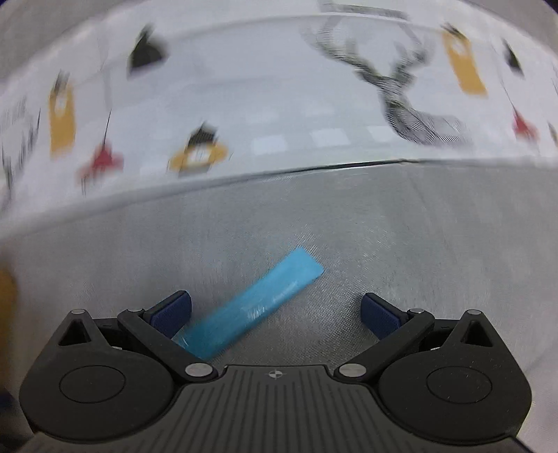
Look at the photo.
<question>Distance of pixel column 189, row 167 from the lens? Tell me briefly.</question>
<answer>From the viewpoint of this photo, pixel column 189, row 167 is 0.212 m away.</answer>
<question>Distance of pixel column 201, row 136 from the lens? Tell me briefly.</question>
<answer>From the viewpoint of this photo, pixel column 201, row 136 is 0.239 m away.</answer>
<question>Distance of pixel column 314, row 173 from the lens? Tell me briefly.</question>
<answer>From the viewpoint of this photo, pixel column 314, row 173 is 0.198 m away.</answer>
